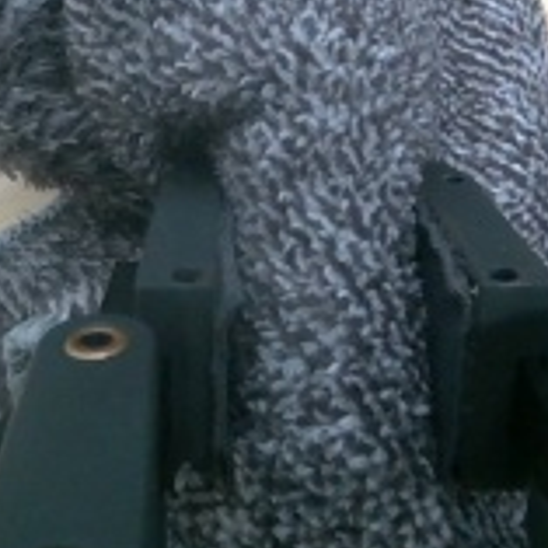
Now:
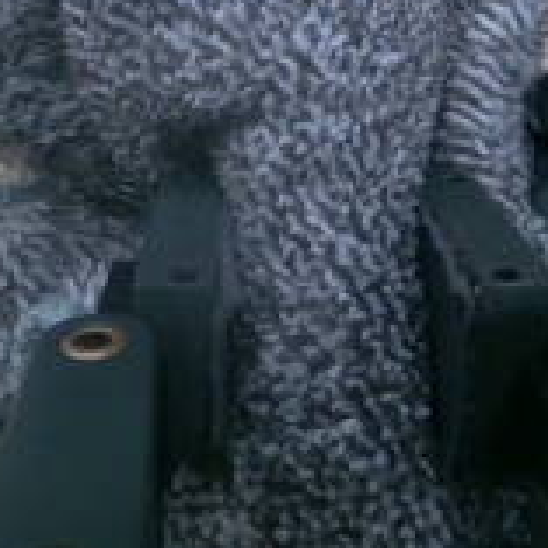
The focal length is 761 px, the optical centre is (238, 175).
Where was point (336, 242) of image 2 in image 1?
moved
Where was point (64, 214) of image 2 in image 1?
moved
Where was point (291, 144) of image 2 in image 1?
moved
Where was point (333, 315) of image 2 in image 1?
moved
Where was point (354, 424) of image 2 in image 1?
moved
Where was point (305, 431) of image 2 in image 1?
moved
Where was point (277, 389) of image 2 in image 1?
moved
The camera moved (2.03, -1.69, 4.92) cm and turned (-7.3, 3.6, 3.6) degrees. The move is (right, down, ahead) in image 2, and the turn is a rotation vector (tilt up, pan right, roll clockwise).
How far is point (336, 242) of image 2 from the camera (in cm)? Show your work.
Same point in image 1: it moved, so can't triangulate
Estimated depth ~ 8.1 cm
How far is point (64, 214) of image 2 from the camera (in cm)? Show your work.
Same point in image 1: it moved, so can't triangulate
Estimated depth ~ 9.4 cm
